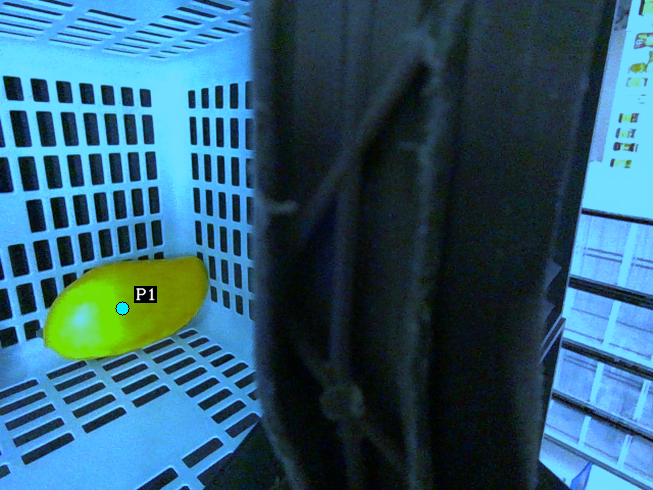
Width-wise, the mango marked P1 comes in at 2.5 in.
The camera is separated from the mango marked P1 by 10.9 in.
